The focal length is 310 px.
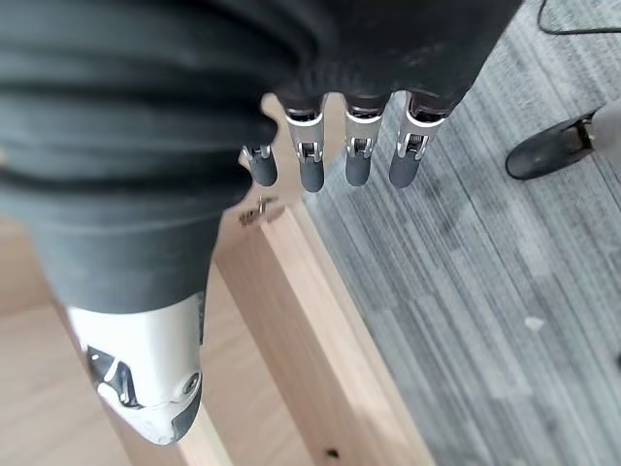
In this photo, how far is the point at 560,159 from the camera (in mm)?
477

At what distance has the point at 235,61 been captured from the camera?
4.5 cm

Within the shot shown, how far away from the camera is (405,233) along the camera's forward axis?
2.172ft

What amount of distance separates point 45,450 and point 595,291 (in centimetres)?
98.3

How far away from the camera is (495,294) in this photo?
59.0 cm

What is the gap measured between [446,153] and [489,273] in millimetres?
244

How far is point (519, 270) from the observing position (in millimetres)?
559

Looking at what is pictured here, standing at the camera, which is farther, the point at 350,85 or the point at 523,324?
the point at 523,324

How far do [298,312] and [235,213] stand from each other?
1.059 feet

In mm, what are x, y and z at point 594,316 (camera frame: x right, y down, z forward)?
(508, 119, 511)

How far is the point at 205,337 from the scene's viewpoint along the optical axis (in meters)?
0.794

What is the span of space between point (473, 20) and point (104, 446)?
0.796 m

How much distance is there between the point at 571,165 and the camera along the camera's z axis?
0.486 m

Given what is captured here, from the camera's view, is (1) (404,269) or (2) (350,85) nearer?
(2) (350,85)

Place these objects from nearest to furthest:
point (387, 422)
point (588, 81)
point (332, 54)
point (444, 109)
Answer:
point (332, 54) → point (444, 109) → point (588, 81) → point (387, 422)

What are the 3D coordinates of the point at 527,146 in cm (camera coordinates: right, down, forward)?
(38.3, -16.7, 50.3)

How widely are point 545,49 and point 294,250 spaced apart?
1.909ft

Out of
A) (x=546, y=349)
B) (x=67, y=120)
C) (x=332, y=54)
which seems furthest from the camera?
(x=546, y=349)

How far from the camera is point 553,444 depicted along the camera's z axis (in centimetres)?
58.7

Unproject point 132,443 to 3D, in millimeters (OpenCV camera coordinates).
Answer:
(-319, 384, 595)

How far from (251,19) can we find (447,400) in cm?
83.2

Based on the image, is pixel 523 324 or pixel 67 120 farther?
pixel 523 324

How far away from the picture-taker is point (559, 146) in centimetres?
47.0
